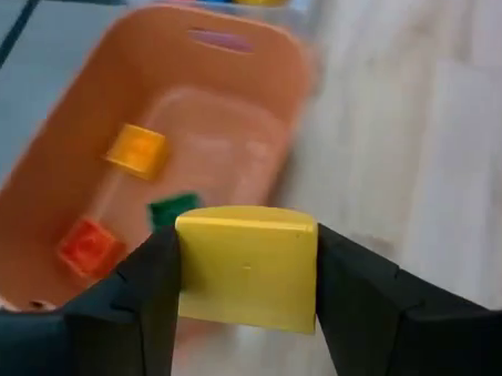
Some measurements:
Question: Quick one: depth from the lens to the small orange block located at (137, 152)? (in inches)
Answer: 10 in

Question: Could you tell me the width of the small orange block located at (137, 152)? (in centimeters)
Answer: 4 cm

